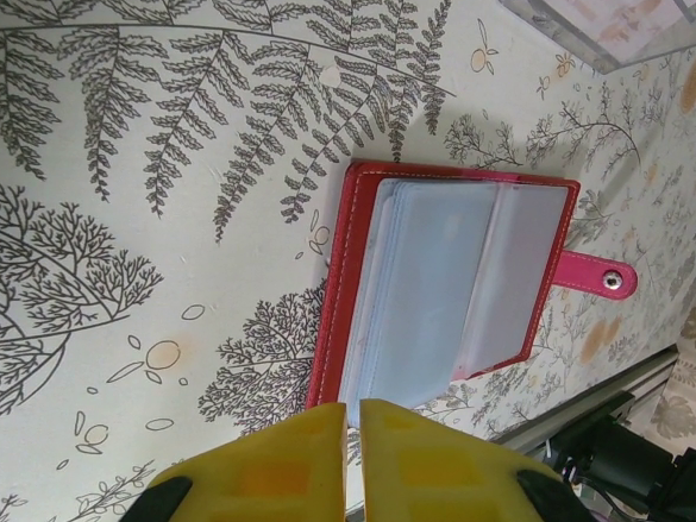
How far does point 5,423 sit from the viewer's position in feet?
0.343

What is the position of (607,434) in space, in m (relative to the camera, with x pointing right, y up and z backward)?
(0.243, -0.163, -0.434)

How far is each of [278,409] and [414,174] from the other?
0.308 feet

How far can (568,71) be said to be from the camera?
0.690ft

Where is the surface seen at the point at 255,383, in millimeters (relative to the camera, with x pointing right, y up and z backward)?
(-30, -40, -150)

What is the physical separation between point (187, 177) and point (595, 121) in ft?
0.731

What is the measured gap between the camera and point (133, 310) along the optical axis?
0.115 metres

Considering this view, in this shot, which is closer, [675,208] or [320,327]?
[320,327]

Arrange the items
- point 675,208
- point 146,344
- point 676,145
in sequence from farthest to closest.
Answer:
point 675,208 → point 676,145 → point 146,344

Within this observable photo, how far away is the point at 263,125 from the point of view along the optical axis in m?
0.121

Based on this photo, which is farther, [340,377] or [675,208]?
[675,208]

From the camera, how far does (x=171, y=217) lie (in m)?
0.113

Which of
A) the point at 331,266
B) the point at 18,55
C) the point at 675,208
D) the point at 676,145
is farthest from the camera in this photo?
the point at 675,208

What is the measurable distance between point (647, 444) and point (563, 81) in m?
0.374

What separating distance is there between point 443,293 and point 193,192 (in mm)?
106

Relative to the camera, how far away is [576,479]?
16.90 inches

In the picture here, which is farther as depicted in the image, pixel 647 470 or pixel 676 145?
pixel 647 470

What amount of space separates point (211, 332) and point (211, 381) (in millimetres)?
17

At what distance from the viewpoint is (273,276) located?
0.459 ft

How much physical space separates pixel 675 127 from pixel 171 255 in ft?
1.204

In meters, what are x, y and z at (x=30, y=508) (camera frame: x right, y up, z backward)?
(-0.080, -0.062, -0.116)

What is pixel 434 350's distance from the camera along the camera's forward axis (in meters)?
0.193

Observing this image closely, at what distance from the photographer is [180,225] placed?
115 millimetres
